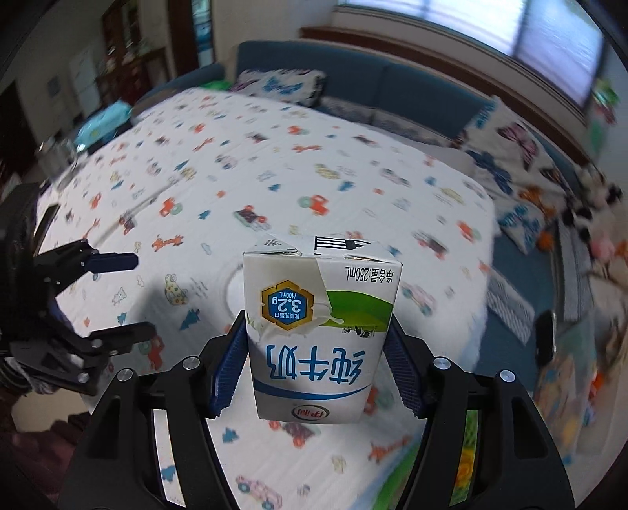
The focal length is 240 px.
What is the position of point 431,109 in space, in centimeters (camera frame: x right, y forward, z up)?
(53.3, 88.0, 66.0)

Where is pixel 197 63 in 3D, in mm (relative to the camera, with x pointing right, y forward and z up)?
(-1361, 1885, 2173)

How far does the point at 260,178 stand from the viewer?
0.363 m

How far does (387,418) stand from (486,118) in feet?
3.598

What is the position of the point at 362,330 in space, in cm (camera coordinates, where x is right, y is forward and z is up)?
(2.0, 9.7, -3.3)

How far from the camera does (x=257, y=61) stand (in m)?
1.159

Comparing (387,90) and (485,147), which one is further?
(387,90)

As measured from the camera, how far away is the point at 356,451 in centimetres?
17.3

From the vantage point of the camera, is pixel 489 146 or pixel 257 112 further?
pixel 489 146

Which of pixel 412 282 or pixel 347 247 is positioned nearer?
pixel 347 247

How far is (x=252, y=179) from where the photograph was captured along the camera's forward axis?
0.361m

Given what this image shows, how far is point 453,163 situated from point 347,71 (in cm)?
72.0

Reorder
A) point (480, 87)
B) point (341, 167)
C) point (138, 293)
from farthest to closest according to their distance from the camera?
point (480, 87) → point (341, 167) → point (138, 293)

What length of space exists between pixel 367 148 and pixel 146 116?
2.197ft

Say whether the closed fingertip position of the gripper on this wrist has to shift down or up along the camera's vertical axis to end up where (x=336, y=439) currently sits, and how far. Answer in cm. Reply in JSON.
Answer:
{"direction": "down", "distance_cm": 14.3}

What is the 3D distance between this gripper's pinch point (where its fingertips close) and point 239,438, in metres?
0.168

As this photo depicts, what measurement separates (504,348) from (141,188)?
96.3 cm

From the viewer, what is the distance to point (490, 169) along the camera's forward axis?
76.0 centimetres

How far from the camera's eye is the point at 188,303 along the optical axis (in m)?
0.247

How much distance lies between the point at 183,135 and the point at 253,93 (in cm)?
77.3

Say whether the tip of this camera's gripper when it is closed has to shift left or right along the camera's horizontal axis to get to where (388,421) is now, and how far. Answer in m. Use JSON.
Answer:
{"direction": "right", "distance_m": 0.071}

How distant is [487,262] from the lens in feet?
0.984

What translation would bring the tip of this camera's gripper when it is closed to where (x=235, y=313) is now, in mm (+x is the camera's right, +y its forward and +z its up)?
(-88, 117, -29)

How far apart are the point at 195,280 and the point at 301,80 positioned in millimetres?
1240

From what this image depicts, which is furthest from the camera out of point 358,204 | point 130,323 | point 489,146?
point 489,146

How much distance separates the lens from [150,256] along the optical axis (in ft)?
0.908

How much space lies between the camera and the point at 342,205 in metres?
0.339
